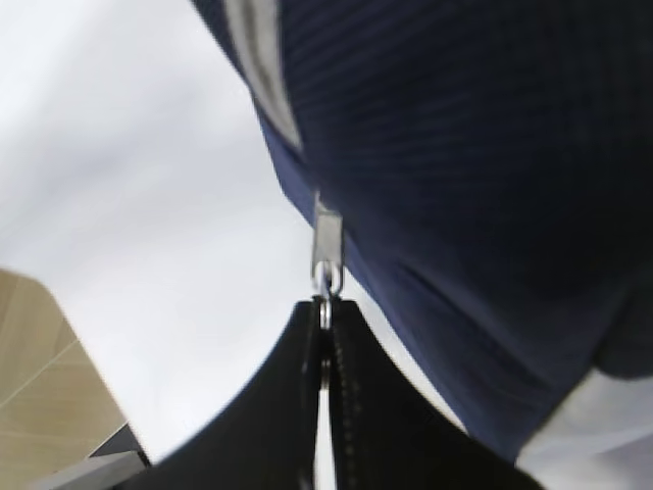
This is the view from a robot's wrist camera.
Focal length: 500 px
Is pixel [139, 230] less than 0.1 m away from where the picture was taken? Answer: No.
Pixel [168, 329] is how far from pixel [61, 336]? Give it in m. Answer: 1.101 m.
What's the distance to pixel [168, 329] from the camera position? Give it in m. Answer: 0.227 m.
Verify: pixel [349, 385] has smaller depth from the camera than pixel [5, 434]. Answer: Yes.
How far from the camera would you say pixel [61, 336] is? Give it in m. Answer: 1.163 m.
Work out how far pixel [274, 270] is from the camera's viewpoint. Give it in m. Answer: 0.227 m.
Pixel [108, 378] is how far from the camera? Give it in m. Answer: 0.223 m.
